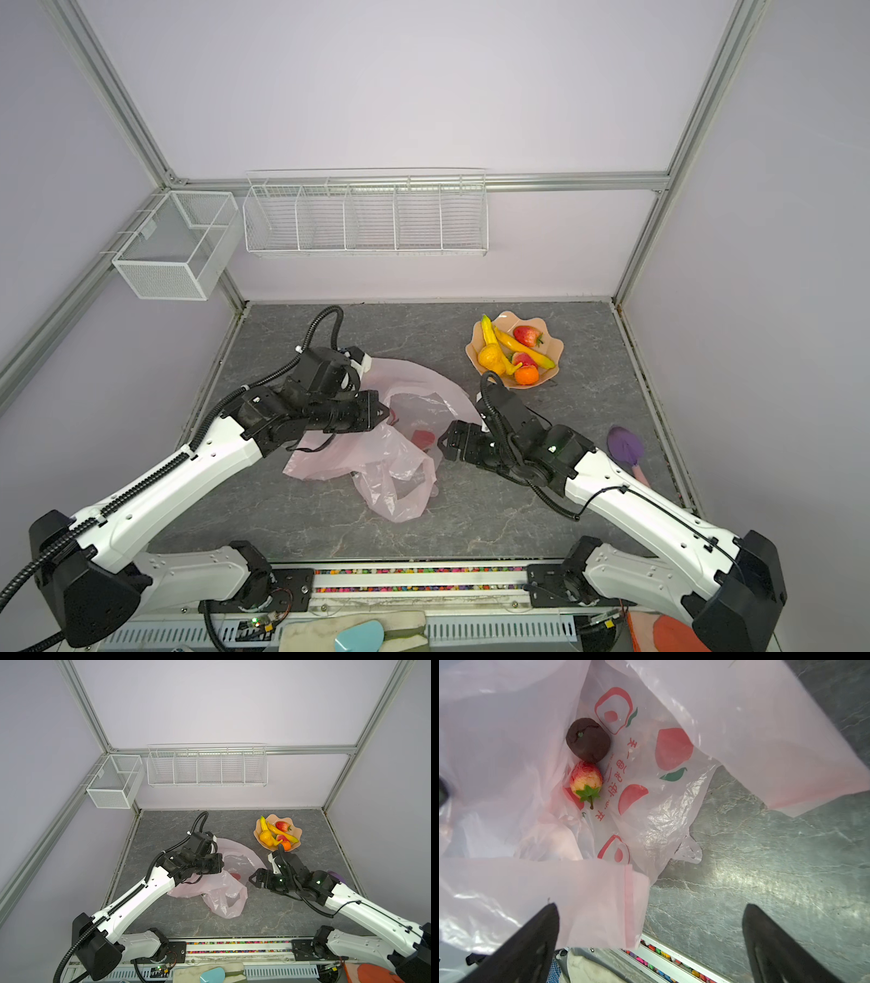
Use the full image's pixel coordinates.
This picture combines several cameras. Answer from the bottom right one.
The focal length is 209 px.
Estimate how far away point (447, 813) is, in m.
0.14
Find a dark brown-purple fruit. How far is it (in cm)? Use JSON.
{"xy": [588, 739], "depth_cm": 29.4}
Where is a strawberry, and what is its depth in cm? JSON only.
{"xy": [586, 780], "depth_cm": 30.9}
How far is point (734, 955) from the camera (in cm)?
23.0
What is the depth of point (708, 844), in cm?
24.1
